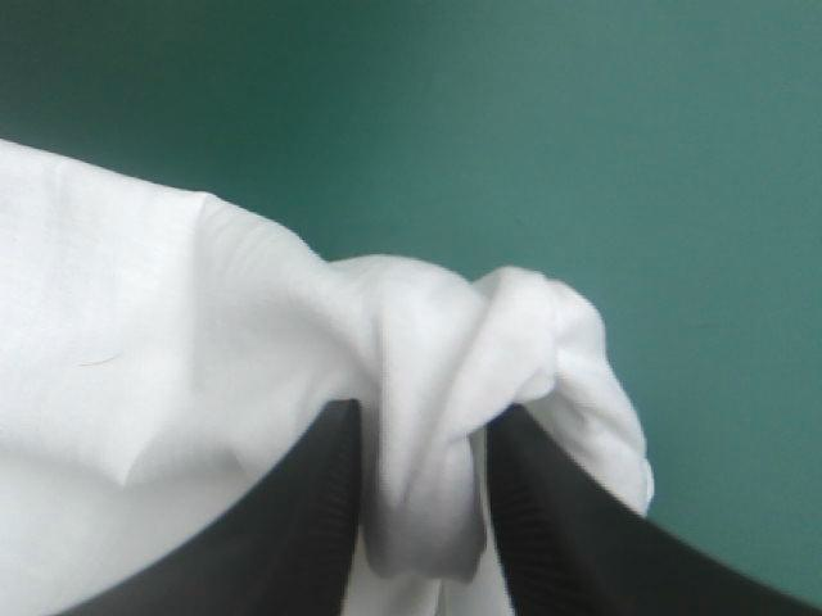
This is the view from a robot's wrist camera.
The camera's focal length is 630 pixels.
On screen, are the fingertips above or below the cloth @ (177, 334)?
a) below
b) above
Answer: a)
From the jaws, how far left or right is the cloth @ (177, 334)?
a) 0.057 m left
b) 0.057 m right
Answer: a)
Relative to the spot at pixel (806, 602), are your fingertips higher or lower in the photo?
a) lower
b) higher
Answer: b)
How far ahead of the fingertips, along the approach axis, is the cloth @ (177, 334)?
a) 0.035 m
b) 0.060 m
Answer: a)
